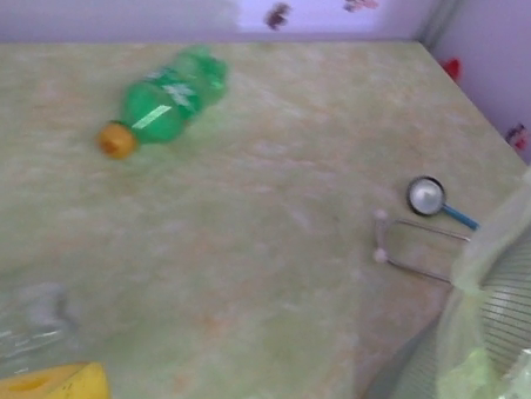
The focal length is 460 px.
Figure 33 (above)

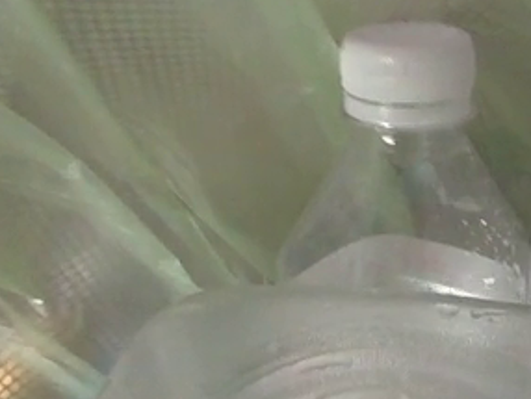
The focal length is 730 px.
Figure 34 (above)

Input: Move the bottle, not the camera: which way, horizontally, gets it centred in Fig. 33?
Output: Right.
